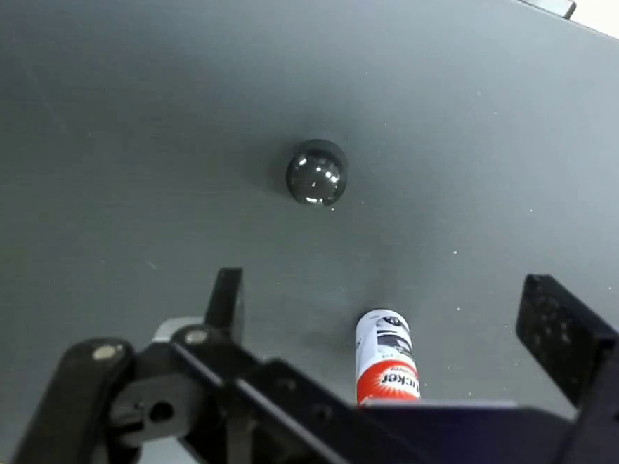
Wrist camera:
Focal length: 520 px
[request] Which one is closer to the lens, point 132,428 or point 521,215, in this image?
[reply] Point 132,428.
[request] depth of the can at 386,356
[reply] 17.6 inches.
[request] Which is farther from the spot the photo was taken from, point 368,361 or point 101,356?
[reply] Point 368,361.
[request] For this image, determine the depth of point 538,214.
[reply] 18.5 inches.
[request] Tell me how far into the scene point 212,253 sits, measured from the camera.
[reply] 20.0 inches.
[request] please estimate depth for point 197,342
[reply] 4.4 inches.
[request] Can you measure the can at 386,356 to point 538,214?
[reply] 7.3 inches.
